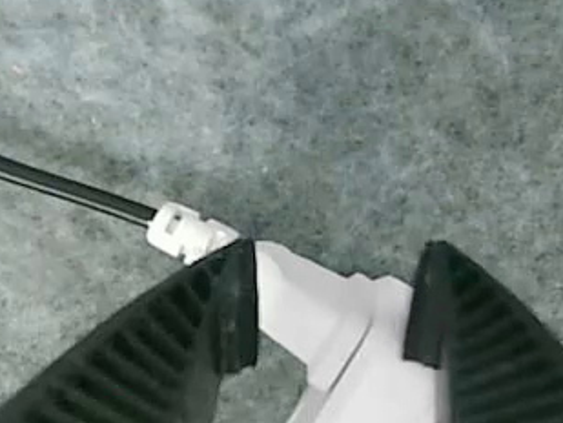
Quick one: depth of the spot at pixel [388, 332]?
0.127 m
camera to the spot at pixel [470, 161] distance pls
0.143 m
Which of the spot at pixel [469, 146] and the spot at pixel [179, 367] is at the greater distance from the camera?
the spot at pixel [469, 146]
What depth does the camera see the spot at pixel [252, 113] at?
0.139 m
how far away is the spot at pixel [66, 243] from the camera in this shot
0.147 m
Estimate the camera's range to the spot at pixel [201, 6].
0.132 m
